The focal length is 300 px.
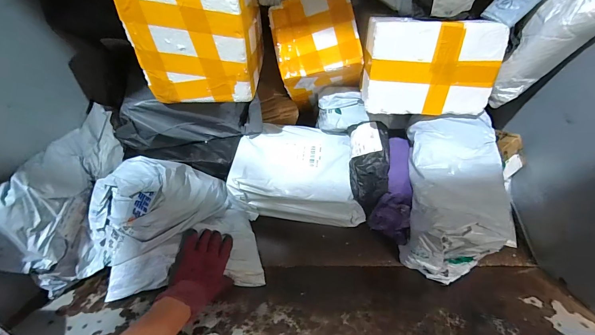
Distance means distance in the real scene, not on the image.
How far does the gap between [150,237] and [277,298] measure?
25.3cm

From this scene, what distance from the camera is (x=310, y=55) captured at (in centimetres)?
62.5

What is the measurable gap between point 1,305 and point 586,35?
109.8 cm

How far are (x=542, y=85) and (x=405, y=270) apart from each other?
49.3 centimetres

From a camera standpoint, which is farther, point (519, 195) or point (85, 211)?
point (519, 195)

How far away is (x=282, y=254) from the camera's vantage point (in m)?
0.668

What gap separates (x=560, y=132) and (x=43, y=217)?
3.143ft

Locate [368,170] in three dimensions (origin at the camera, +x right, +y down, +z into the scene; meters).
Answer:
(0.150, 0.006, 0.642)

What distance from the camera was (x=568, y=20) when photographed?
19.63 inches

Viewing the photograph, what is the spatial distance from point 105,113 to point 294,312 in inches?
23.08

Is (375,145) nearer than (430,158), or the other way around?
(430,158)

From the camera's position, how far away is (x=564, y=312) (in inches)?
20.81

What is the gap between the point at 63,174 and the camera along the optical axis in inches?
21.10

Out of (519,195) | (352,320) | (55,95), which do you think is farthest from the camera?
(519,195)

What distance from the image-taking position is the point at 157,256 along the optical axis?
0.538 m

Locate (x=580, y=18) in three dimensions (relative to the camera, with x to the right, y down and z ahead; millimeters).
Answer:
(454, -240, 489)

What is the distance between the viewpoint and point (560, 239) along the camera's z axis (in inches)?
23.89

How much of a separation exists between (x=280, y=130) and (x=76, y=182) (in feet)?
1.407

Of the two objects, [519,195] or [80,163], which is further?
[519,195]

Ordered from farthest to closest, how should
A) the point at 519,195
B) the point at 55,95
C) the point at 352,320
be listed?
the point at 519,195, the point at 55,95, the point at 352,320

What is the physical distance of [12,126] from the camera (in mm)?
482

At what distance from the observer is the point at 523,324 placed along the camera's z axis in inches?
19.90

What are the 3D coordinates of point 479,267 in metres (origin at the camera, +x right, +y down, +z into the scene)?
(0.379, 0.208, 0.635)
